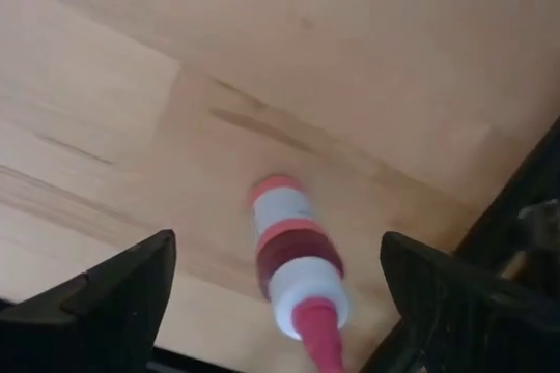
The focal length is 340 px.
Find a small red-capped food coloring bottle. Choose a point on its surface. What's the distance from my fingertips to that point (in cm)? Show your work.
Where the fingertips would meet: pixel (285, 244), depth ≈ 10.9 cm
Small red-capped food coloring bottle: pixel (298, 259), depth ≈ 12.4 cm
Ahead = object depth - fingertip depth = 12.4 - 10.9 = 1.5 cm
Right of the fingertips ≈ 0.6 cm
Down from the fingertips ≈ 0.8 cm
Straight-line distance = sqrt(ahead^2 + right^2 + down^2) = sqrt(1.5^2 + 0.6^2 + 0.8^2) = 1.8 cm
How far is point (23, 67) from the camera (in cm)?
16.7
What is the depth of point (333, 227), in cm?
21.2
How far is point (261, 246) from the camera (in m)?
0.141
